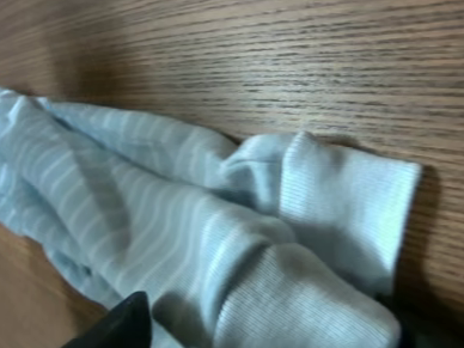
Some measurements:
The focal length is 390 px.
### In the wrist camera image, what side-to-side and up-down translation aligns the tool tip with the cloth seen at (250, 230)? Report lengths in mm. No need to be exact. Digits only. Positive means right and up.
(-5, 19)

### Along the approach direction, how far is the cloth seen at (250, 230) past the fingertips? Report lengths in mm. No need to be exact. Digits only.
7

